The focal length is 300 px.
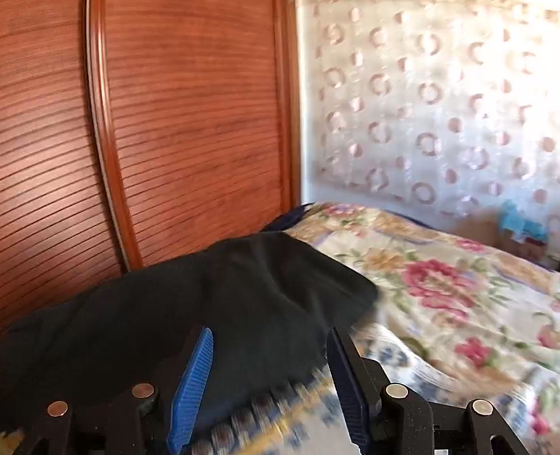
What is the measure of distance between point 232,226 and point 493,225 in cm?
141.7

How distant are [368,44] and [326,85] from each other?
15.26 inches

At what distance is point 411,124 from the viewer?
5.070 ft

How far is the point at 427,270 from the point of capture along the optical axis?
882mm

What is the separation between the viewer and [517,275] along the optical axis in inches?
32.66

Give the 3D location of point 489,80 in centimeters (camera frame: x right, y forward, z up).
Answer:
(108.8, 118.5, 80.4)

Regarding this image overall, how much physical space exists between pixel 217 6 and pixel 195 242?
71.4 cm

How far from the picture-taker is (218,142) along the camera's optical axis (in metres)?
0.867

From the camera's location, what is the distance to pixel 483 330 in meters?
0.628

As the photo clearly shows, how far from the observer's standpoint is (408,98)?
4.920 feet

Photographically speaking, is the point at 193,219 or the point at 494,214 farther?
the point at 494,214

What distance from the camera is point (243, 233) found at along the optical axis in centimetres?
105.9

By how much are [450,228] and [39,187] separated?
1848mm

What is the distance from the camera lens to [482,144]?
133.4cm

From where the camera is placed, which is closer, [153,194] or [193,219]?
[153,194]

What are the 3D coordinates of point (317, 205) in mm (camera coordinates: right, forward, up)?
(160, 1298, 93)

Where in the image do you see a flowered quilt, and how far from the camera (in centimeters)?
(466,295), 75.9 centimeters

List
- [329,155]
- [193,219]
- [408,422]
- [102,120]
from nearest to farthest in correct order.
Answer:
[408,422], [102,120], [193,219], [329,155]
